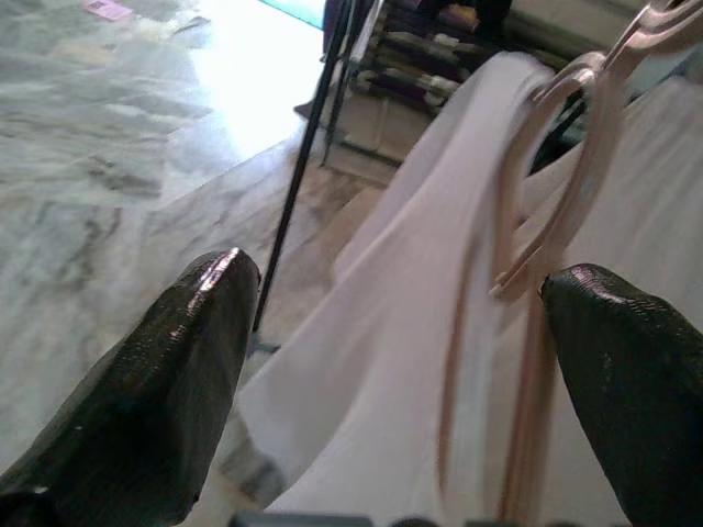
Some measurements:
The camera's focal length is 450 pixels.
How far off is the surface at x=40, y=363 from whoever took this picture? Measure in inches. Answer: About 31.7 in.
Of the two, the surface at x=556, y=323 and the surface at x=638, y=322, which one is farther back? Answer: The surface at x=556, y=323.
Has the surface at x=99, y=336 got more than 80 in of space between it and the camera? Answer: No.
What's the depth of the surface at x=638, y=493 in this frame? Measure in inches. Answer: About 2.8 in.
